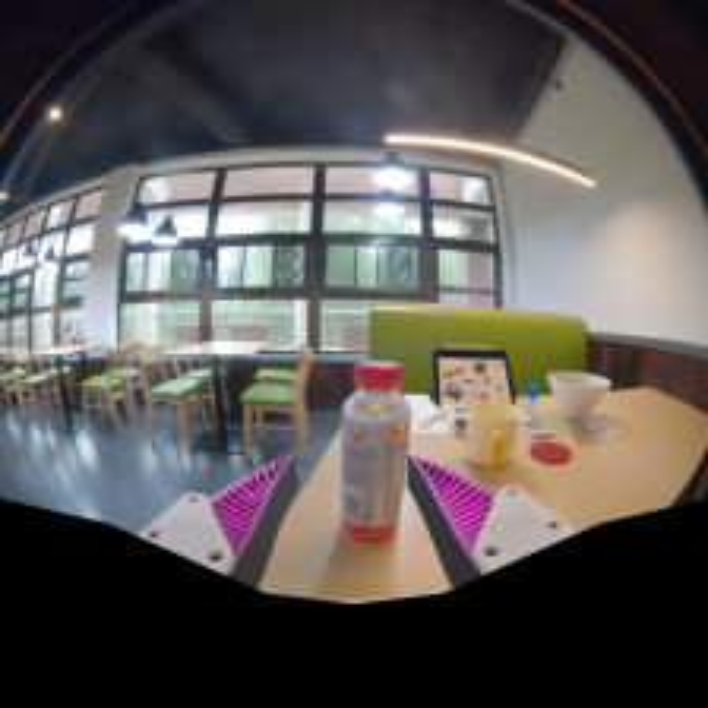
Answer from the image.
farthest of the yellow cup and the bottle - the yellow cup
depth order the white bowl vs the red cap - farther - the white bowl
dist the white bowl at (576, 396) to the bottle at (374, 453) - 56.5 centimetres
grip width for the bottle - 5.5 centimetres
